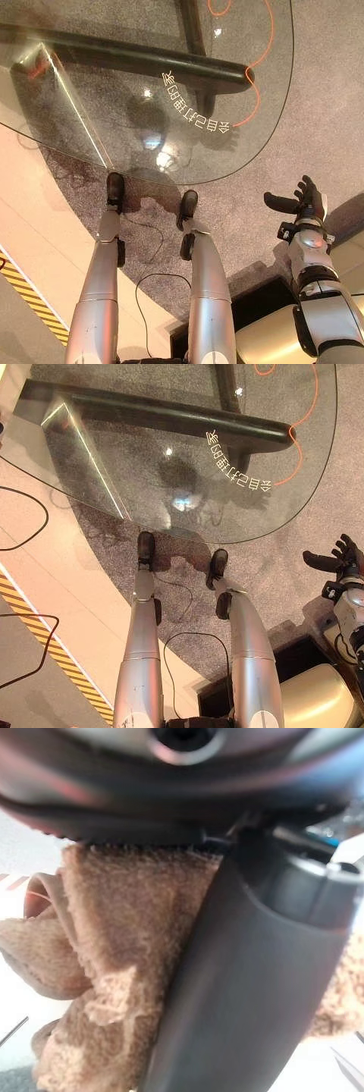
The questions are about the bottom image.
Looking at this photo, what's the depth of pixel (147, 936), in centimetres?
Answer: 8.2 centimetres
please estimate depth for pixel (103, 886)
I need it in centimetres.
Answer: 8.1 centimetres
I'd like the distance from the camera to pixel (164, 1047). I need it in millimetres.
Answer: 89 millimetres
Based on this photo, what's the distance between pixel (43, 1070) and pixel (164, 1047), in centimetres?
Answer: 4.8 centimetres
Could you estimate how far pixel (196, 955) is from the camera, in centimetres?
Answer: 8.0 centimetres
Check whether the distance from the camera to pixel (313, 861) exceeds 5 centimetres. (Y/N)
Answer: Y
